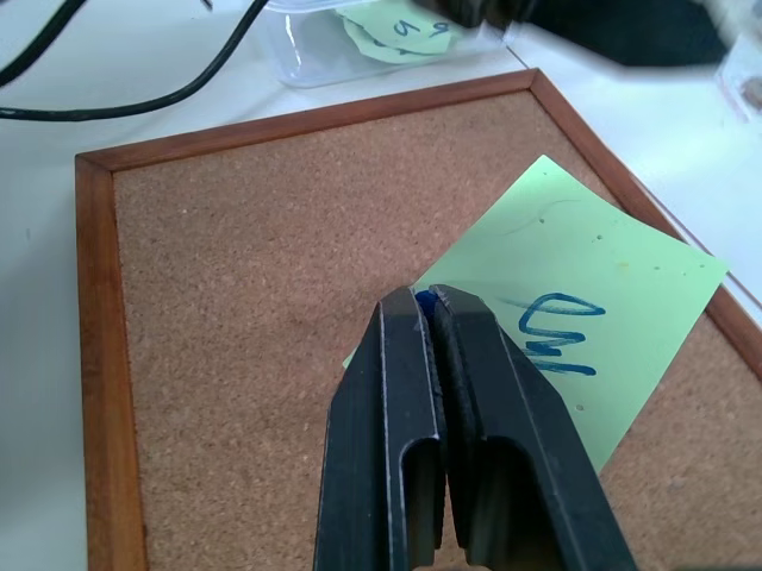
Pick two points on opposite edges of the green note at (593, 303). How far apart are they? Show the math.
Actual span: about 6.3 cm
Edge pixels: (494, 205), (664, 373)
Apparent span = sqrt((664 - 494)^2 + (373 - 205)^2) = 239 px
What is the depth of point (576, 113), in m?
0.297
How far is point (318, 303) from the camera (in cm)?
21.7
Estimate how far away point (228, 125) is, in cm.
27.4
